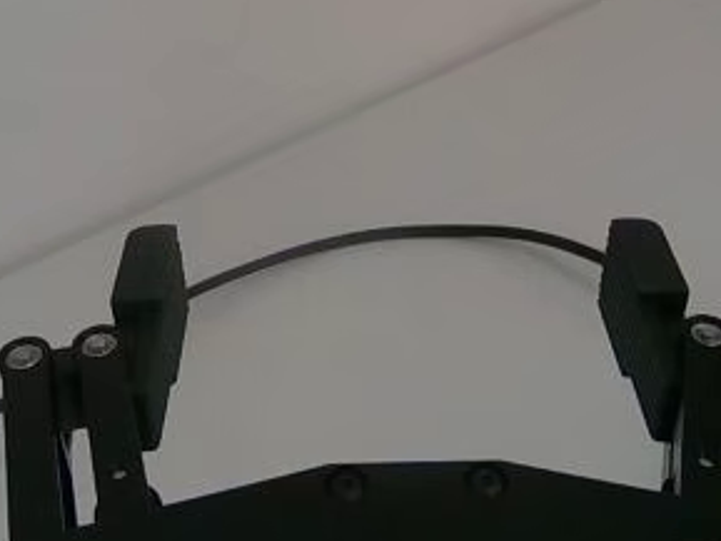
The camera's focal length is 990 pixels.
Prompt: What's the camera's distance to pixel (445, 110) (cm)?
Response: 50.8 centimetres

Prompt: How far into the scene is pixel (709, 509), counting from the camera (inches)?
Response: 4.4 inches

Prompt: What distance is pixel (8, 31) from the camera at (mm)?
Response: 401 millimetres

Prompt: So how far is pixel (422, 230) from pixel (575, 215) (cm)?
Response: 6.4 centimetres

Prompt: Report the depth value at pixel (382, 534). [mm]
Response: 110 millimetres

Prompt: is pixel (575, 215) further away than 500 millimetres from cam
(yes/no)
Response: no

